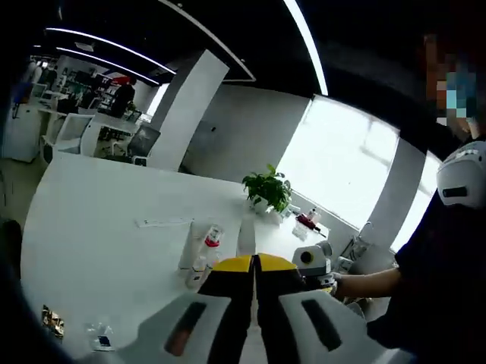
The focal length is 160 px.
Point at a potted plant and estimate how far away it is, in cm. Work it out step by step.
Position in the image: (269, 189)
Edge pixels: (260, 174), (280, 212)
Size in pixels = √((280 − 260)² + (212 − 174)²) = 43 px
Real size ≈ 31.8 cm
Distance from the camera = focal length × real size / size in pixels = 160 × 31.8 / 43 = 118.3 cm
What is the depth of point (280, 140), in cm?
272.5
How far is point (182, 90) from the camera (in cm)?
230.7
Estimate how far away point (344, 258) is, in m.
1.49
